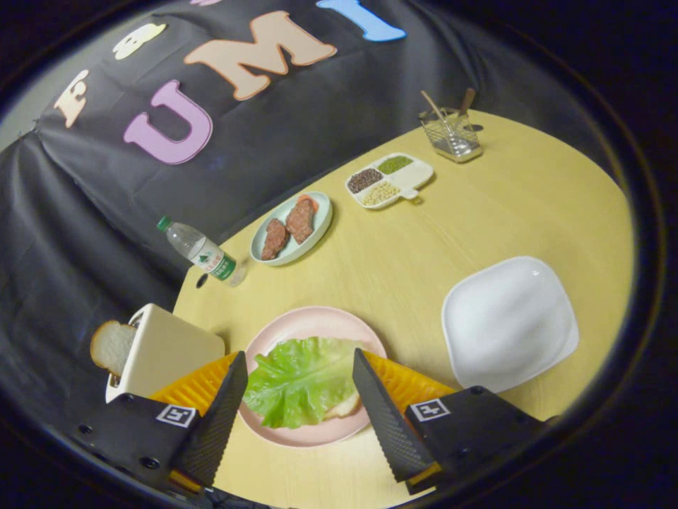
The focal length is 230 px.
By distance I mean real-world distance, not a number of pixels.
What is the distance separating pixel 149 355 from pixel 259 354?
15.5cm

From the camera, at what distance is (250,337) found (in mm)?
343

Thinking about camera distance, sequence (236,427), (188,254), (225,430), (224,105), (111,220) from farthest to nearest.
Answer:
(111,220) > (224,105) > (188,254) > (236,427) > (225,430)

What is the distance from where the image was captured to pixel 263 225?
21.78 inches

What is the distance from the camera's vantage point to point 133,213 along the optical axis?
61.2 centimetres

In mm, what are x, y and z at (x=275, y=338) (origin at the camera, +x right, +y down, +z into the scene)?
(-83, 132, 288)

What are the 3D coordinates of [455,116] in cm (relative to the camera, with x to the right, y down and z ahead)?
(22.9, -29.0, 31.1)

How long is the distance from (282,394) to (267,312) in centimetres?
18.4

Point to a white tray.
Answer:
[508, 322]

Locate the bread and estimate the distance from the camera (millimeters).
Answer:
[344,406], 181 millimeters

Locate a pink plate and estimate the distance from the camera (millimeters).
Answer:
(310, 325), 282 millimeters

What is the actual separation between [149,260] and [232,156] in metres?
0.592

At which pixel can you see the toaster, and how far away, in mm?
(169, 350), 230 mm

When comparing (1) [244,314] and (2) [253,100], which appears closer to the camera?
(1) [244,314]

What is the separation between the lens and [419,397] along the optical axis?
0.082m

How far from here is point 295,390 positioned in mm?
207

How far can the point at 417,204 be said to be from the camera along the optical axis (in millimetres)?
364

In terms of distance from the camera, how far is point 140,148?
48.7 centimetres

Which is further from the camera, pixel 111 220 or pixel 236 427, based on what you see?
pixel 111 220

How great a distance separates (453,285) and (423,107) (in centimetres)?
70.1

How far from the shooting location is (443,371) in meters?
0.182
